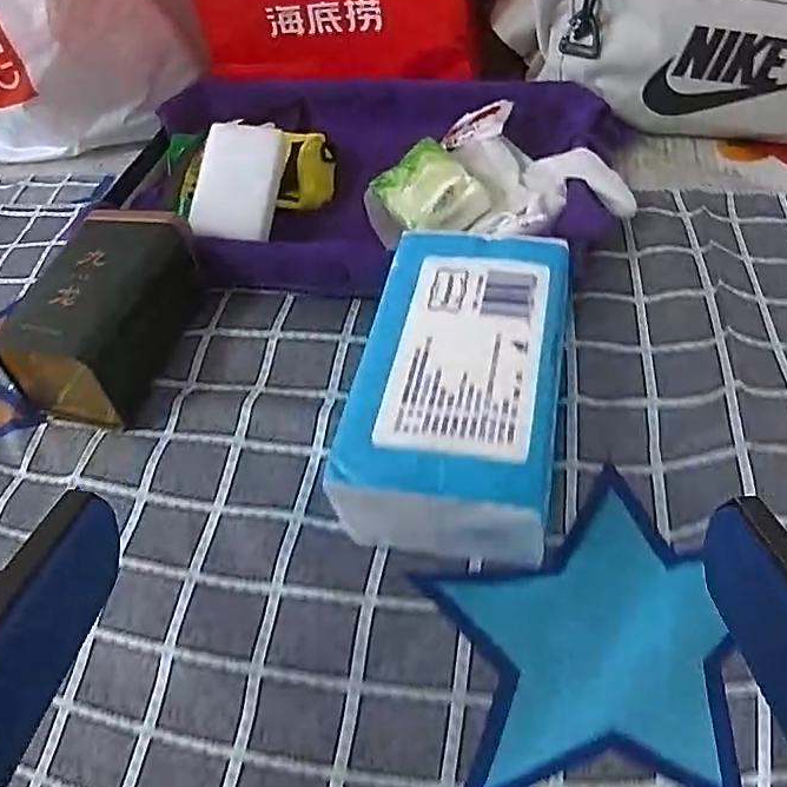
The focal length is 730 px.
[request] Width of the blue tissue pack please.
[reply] 9.1cm
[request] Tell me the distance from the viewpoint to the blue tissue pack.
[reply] 31.3cm
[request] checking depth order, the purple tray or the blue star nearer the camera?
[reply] the blue star
